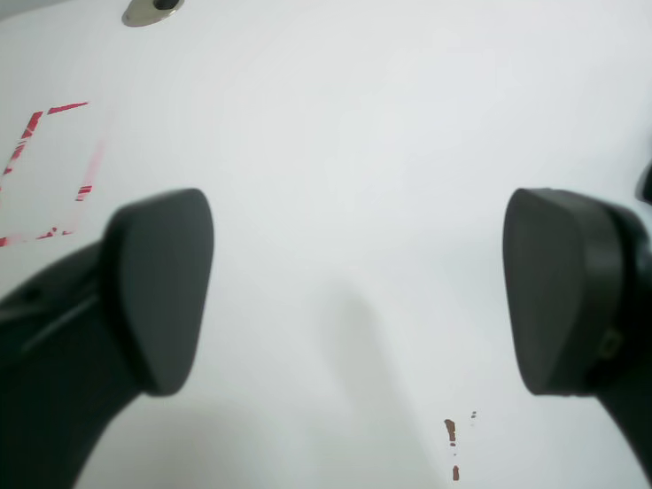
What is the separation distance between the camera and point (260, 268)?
0.890ft

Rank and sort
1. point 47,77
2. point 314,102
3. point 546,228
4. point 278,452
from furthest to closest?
point 47,77 > point 314,102 > point 278,452 > point 546,228

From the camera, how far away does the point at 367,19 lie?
40.6 cm

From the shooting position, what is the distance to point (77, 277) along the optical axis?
7.8 centimetres

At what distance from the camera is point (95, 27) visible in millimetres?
543

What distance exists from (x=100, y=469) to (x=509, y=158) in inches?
10.24

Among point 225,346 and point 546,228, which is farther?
point 225,346

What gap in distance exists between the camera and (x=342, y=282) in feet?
0.82

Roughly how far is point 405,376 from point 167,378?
0.14m

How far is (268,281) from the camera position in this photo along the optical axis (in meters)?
0.26

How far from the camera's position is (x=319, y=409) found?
0.695 ft

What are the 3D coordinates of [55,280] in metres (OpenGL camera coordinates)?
(-0.041, -0.006, -0.078)

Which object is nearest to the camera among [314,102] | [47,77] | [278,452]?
[278,452]

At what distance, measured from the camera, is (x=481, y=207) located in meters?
0.25

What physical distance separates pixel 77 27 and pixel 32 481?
599 millimetres

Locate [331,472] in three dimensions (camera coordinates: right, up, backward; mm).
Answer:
(3, -92, -194)

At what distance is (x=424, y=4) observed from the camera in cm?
39.6

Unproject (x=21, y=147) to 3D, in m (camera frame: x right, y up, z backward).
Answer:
(-0.250, 0.080, -0.424)

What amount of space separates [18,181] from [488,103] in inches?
14.01

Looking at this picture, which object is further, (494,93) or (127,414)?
(494,93)

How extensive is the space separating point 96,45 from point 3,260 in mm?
275

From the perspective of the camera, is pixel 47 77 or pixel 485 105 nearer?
pixel 485 105

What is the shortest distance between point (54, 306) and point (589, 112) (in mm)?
291
